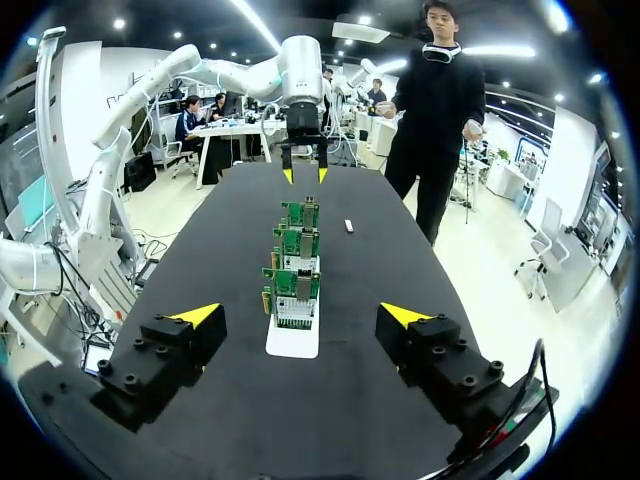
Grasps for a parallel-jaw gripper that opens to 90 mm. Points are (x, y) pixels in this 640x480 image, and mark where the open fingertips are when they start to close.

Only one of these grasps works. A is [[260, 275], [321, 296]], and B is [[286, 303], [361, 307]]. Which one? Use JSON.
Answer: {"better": "A", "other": "slips"}

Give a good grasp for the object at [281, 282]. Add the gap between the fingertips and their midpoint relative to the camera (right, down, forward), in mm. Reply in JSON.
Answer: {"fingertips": [[260, 282], [324, 291]], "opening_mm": 75, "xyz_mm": [-19, 61, 236]}

